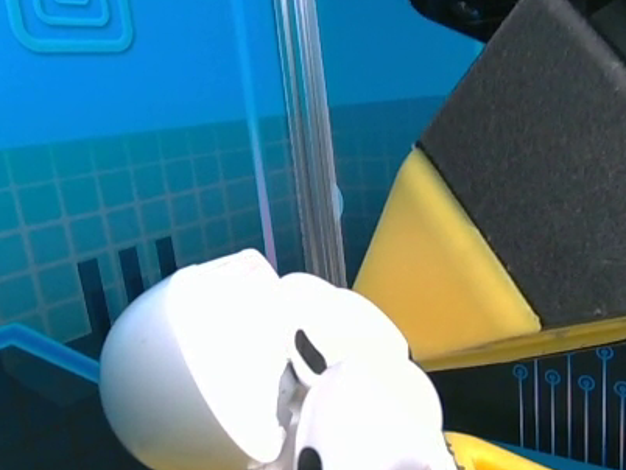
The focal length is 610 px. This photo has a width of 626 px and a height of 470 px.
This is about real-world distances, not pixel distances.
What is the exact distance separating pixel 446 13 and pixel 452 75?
50.0cm

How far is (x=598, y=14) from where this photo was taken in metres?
0.101

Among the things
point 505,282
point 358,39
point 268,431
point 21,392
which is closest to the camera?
point 268,431

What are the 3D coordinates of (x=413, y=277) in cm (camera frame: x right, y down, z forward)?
(1.7, 0.7, 10.1)

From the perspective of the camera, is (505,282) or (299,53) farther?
(299,53)

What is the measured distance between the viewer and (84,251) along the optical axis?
558mm

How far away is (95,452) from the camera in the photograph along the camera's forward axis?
0.569m

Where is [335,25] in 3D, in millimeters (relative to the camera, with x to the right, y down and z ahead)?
(27, -248, 724)

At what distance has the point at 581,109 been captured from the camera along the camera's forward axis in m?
0.089

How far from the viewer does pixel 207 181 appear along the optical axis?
26.22 inches

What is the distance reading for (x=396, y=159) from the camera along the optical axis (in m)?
0.713

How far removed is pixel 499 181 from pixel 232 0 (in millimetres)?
656

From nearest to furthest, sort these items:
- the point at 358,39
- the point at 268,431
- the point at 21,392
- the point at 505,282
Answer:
the point at 268,431
the point at 505,282
the point at 21,392
the point at 358,39

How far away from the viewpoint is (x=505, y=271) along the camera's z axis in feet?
0.294

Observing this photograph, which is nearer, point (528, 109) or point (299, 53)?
point (528, 109)

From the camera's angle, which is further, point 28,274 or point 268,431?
point 28,274

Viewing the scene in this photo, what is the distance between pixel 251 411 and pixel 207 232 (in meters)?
0.609

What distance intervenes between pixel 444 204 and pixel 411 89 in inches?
24.20

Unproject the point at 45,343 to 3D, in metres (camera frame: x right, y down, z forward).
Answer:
(-0.230, 0.094, 0.532)

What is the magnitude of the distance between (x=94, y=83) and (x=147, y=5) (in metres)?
0.101

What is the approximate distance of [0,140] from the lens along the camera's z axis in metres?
0.499

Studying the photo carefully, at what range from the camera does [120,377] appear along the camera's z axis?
71 millimetres

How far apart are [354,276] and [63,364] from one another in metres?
0.374
